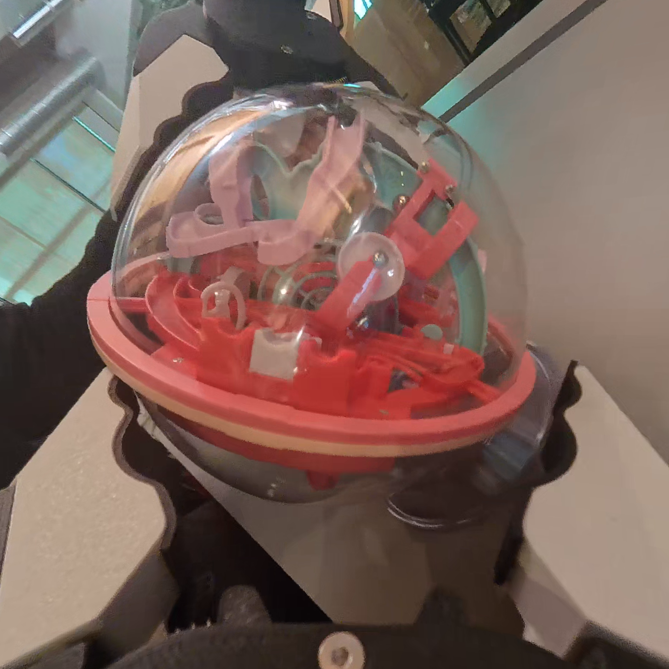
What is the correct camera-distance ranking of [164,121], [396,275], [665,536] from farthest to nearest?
1. [164,121]
2. [396,275]
3. [665,536]

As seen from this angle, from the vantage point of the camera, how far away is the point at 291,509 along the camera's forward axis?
26.8cm

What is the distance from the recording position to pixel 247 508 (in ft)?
1.055

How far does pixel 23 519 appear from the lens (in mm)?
69

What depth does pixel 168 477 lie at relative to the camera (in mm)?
519

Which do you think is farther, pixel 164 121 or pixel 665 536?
pixel 164 121

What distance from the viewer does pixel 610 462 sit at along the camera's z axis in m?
0.079

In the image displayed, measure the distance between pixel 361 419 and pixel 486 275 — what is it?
0.058 meters

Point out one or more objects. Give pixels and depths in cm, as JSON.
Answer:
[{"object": "white wall", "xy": [640, 219], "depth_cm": 19.7}]

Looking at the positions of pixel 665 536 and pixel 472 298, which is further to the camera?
pixel 472 298

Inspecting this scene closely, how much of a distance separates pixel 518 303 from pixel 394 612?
13.8cm

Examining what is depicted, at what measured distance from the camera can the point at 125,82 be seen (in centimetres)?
483.1

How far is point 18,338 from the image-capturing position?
0.367m

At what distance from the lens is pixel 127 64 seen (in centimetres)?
460.1

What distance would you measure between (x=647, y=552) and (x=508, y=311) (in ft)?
0.230

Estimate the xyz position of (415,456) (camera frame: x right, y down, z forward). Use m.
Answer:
(0.020, 0.031, 0.094)

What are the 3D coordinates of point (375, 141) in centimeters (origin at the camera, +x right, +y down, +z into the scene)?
(1.2, -5.2, 11.8)

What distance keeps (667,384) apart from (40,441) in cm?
44.0
